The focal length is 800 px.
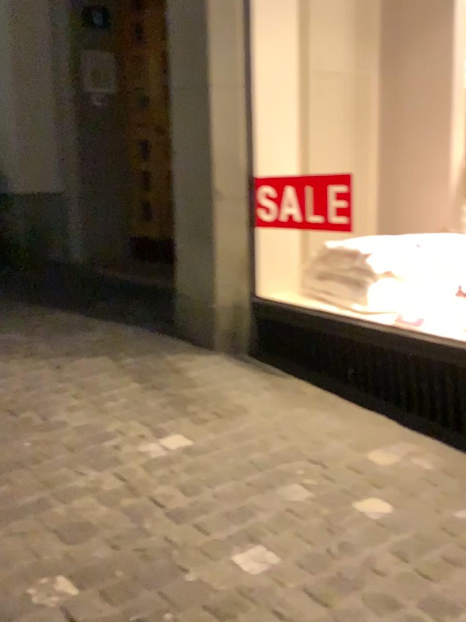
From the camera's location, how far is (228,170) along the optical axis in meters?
3.89

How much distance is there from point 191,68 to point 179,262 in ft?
3.03

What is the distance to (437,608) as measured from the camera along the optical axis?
1.96m

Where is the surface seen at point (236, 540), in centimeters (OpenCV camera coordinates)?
(1, 65, 227)

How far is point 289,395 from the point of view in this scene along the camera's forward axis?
336 centimetres

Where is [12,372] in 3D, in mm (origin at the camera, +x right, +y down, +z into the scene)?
(-998, 278, 3653)

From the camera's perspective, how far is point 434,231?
14.3ft

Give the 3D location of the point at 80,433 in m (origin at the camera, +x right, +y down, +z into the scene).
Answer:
(-0.56, 0.45, 2.99)

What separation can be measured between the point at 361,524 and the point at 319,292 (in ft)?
4.45

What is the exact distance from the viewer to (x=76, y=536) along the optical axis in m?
2.29

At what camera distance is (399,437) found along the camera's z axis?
2969 millimetres

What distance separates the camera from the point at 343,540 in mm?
2272

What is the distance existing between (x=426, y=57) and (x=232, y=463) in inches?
98.3

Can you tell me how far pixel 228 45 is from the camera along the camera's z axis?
376cm

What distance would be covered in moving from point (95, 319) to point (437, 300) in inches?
83.5

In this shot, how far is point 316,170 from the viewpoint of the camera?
13.7 ft

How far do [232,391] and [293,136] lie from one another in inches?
55.0
